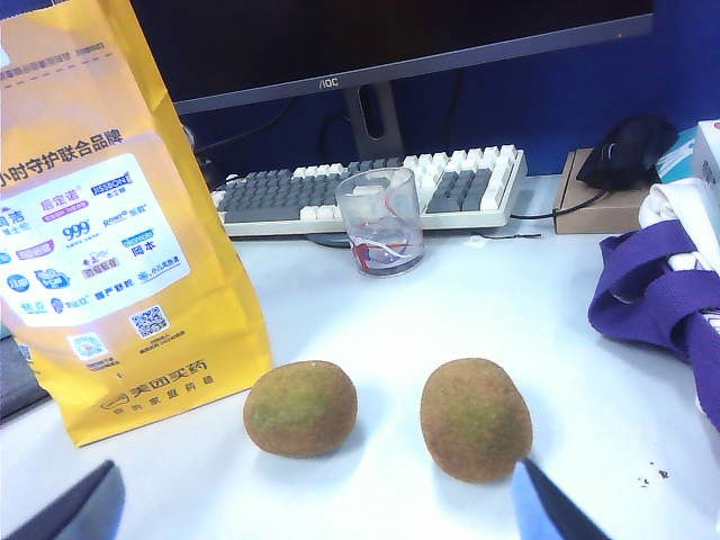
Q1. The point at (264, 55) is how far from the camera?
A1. 0.567 m

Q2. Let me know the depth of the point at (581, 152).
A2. 0.617 m

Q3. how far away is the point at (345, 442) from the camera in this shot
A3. 0.329 m

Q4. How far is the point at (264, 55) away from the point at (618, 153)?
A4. 0.382 m

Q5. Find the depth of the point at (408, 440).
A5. 0.319 m

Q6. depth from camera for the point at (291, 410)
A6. 0.302 m

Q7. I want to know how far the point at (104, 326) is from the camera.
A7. 0.326 m

